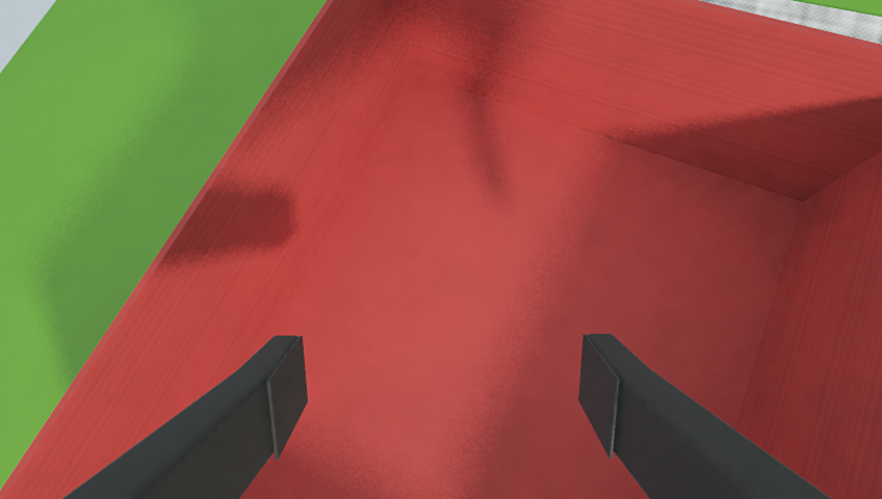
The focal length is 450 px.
[request] Which way is the spot at (x=535, y=474) from the fingertips, left or right, and how far? Tell me briefly.
[reply] Close to 1.4 inches to the right.
[request] So is the spot at (x=706, y=27) closer to the fingertips, or the spot at (x=516, y=460)? Answer in a sentence.
[reply] The spot at (x=516, y=460) sits closer.
[request] How far forward along the tool axis does the bin @ (x=514, y=243) sit relative to the gripper's fingertips? Answer in a sentence.
[reply] That'd be 3.2 inches.
